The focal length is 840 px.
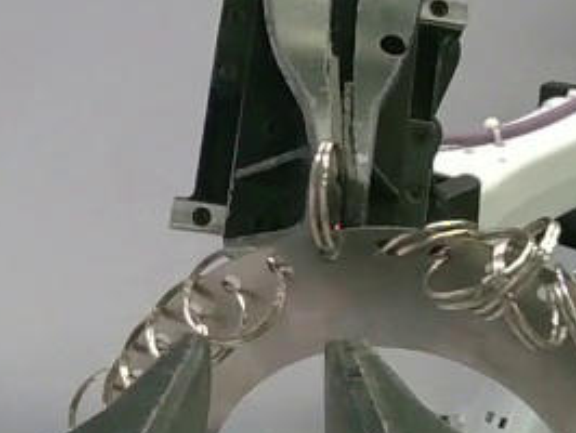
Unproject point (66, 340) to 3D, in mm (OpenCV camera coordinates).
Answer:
(-235, 132, 885)

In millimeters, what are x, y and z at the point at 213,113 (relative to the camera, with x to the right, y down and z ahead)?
(-24, -32, 269)

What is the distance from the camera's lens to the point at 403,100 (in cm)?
25.6

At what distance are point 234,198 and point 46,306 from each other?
0.68 meters

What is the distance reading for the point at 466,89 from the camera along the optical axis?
78.0cm

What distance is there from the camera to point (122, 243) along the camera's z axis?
844 mm

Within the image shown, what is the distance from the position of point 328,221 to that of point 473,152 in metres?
0.30

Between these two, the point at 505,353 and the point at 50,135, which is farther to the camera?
the point at 50,135

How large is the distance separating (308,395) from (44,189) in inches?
13.60

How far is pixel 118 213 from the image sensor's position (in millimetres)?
832

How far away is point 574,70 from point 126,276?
1.559 ft

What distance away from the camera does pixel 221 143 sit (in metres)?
0.27

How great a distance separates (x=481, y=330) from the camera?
0.575 feet

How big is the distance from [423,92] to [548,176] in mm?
221

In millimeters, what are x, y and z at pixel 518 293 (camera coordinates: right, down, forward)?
(48, 16, 174)

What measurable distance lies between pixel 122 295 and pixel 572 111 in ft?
1.67

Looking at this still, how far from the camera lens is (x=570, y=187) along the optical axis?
489mm

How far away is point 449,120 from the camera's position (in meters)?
0.79

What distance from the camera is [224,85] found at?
0.862ft

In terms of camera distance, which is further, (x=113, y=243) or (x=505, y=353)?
(x=113, y=243)
